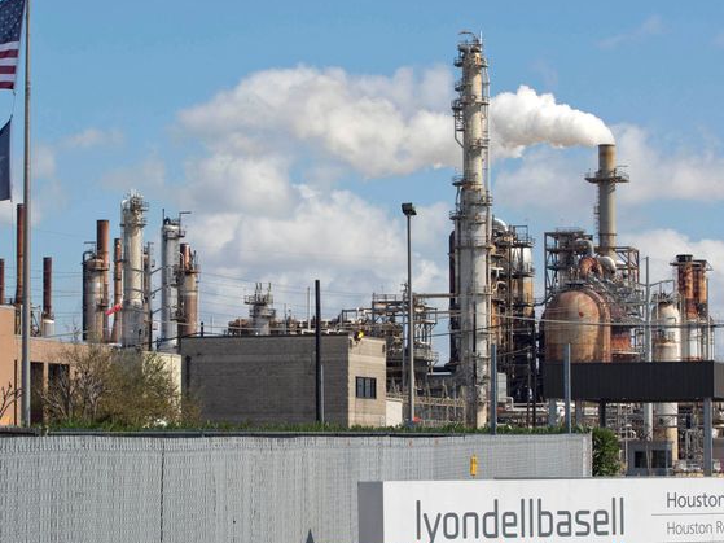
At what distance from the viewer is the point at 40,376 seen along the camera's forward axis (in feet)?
199

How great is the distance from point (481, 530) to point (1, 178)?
12.0 m

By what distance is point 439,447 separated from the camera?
27452 millimetres

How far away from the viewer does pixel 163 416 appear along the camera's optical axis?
170 feet

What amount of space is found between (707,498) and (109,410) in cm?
2988

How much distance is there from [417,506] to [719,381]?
28824mm

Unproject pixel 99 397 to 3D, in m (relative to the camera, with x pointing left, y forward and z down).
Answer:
(8.77, 49.73, 4.19)

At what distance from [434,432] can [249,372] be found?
3572 centimetres

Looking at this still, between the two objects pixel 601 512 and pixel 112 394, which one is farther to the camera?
pixel 112 394

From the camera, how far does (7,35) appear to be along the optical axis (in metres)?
26.3

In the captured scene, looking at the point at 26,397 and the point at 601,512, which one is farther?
the point at 26,397

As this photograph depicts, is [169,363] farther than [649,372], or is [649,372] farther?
[169,363]

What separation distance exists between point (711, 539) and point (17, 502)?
1198 centimetres

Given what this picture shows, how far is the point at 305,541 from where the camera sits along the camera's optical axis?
20.6m

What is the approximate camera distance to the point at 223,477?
18083mm

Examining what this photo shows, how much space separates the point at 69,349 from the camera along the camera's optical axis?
60808mm

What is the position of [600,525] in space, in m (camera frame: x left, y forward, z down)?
(-3.39, 21.31, 3.61)

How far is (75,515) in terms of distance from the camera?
14.7 metres

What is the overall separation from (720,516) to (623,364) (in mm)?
26643

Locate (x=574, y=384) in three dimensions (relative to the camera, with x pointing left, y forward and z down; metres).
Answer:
(-6.87, 48.54, 3.65)

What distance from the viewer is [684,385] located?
1839 inches

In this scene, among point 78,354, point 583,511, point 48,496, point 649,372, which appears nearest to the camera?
point 48,496

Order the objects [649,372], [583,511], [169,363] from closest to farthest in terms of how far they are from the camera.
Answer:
[583,511] < [649,372] < [169,363]
